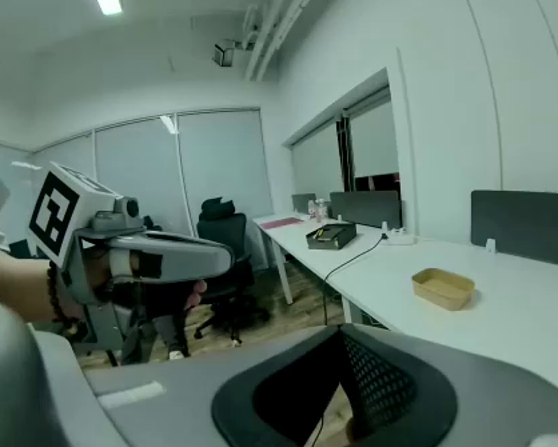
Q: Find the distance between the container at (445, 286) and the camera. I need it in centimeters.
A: about 43.5 cm
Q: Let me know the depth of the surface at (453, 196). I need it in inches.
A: about 28.6 in
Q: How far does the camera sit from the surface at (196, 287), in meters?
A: about 0.208 m
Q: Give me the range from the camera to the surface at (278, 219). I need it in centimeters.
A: about 240.5 cm
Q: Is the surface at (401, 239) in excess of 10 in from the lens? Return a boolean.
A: true
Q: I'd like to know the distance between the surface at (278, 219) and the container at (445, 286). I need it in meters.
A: about 2.041 m
